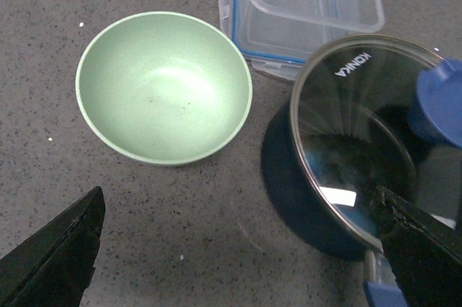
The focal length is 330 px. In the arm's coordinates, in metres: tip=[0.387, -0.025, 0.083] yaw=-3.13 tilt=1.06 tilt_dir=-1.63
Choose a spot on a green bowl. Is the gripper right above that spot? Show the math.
Green bowl: at (163, 82)
Going straight down, the gripper lands at: (180, 264)
Gap right in the image ≈ -0.026 m
Gap up in the image ≈ 0.153 m
Image right, in the arm's axes = (cos(yaw), sin(yaw)) = (cos(-3.13), sin(-3.13)) = (-1.000, -0.012)
Image up, in the arm's axes = (-sin(yaw), cos(yaw)) = (0.012, -1.000)
Move = gap right * image right + gap up * image up = -0.026 * (-1.000, -0.012) + 0.153 * (0.012, -1.000) = (0.028, -0.153) m
Goal = tip + move = (0.387, -0.025) + (0.028, -0.153) = (0.415, -0.178) m
Length of the move = sqrt(0.028^2 + (-0.153)^2) = 0.156 m
Lined up (within 0.02 m)? 0.156 >= 0.02, so no
